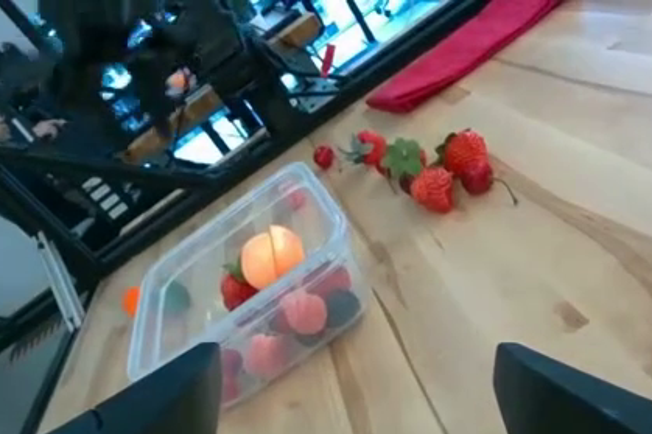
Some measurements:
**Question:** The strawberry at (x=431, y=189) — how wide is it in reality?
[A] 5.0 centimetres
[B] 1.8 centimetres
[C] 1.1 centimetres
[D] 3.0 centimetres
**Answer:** [D] 3.0 centimetres

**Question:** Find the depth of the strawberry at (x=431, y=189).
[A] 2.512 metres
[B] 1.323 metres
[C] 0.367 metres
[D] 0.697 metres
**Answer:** [C] 0.367 metres

